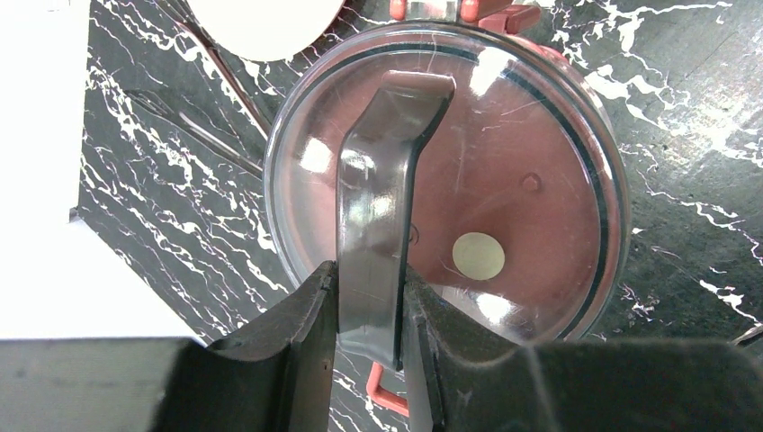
Q1. Turn the image upside down: which of the handle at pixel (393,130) or the top lid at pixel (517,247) would now appear lower?
A1. the handle

Q2. Would moving the gripper leftward in the image take it from the handle toward the top lid?
A2. no

Q3. In the camera view, is neither 'the gripper is left of the top lid' nor 'the top lid is right of the gripper' false?
A3. yes

